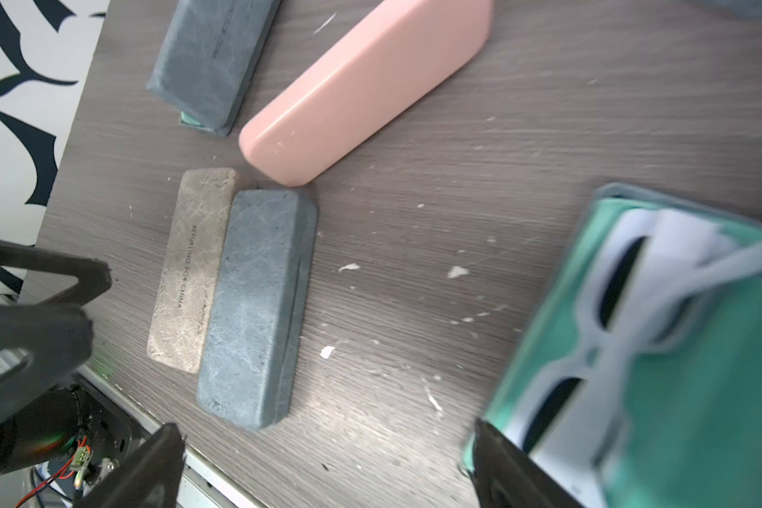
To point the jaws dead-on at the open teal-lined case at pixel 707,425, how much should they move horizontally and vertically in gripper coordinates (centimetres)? right: 14.3 centimetres, down: 2.1 centimetres
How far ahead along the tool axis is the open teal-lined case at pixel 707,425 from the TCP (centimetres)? 2.1 centimetres
